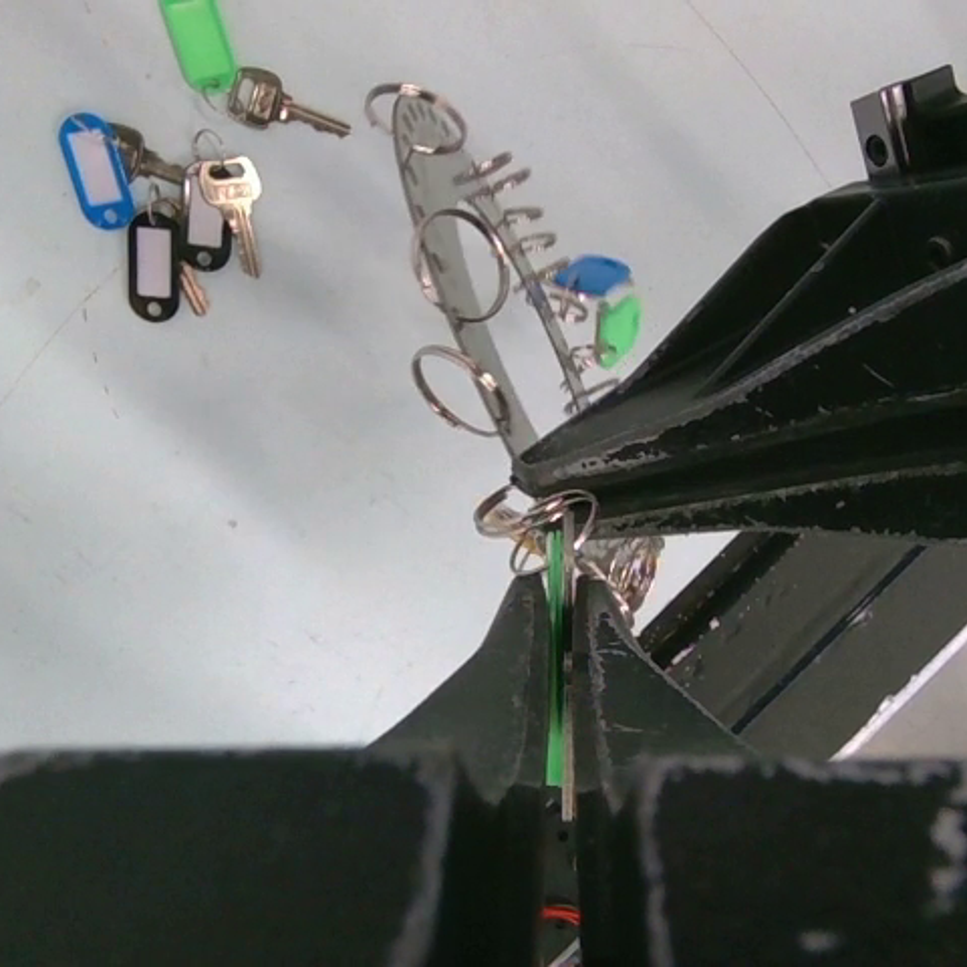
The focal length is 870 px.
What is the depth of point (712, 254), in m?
0.444
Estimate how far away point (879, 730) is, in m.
0.518
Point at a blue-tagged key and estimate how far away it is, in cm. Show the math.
Pixel: (85, 131)
Edges: (79, 113), (115, 228)
Size in pixels = √((115 − 79)² + (228 − 113)²) = 121 px
Physical size ≈ 4.9 cm
Depth = focal length × physical size ÷ size in pixels = 870 × 4.9 ÷ 121 = 35.2 cm
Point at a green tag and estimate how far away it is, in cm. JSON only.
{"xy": [202, 49], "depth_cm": 37.7}
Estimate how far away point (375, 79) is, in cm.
39.6
